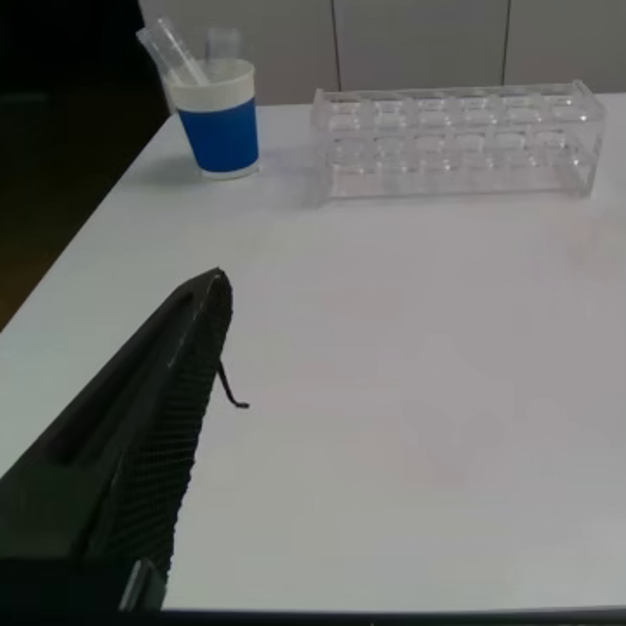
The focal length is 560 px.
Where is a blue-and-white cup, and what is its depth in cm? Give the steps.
Position in the image: (214, 105)
Edges: (208, 63), (216, 178)
Size in the image = sqrt((216 - 208)**2 + (178 - 63)**2) = 115 px
Real size ~ 10.4 cm
Distance = focal length * real size / size in the image = 560 * 10.4 / 115 = 50.6 cm
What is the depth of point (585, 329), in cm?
35.7
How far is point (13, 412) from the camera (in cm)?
32.0
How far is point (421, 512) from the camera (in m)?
0.266
